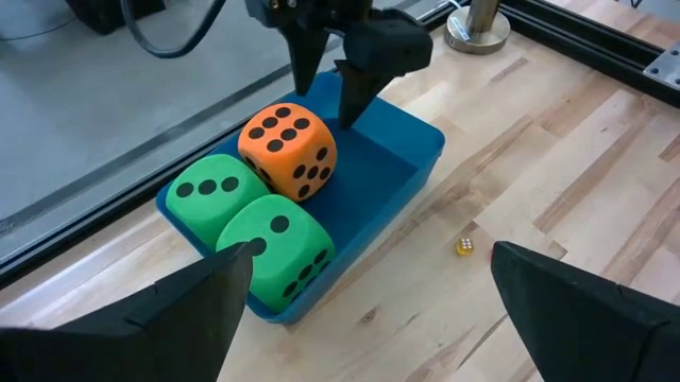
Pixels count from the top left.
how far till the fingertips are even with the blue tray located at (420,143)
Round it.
around 29 cm
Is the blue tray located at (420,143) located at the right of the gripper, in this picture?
yes
